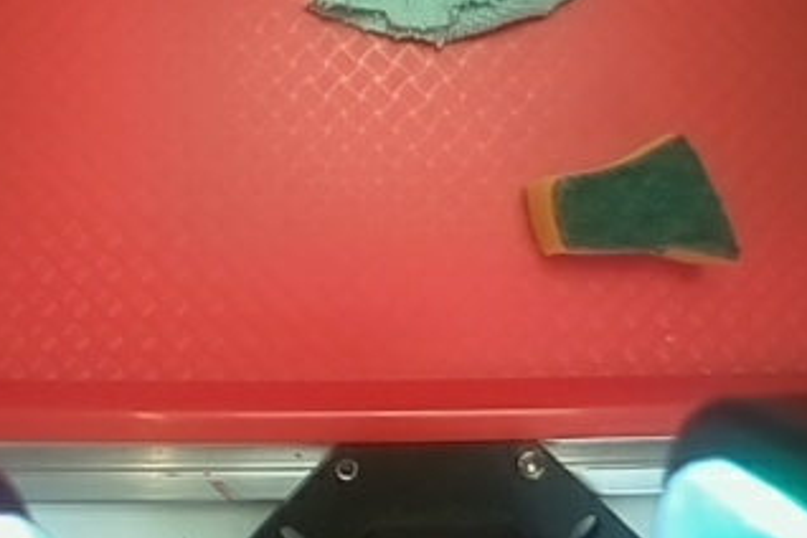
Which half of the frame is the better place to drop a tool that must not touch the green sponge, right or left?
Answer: Left.
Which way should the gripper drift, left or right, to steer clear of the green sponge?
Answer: Left.
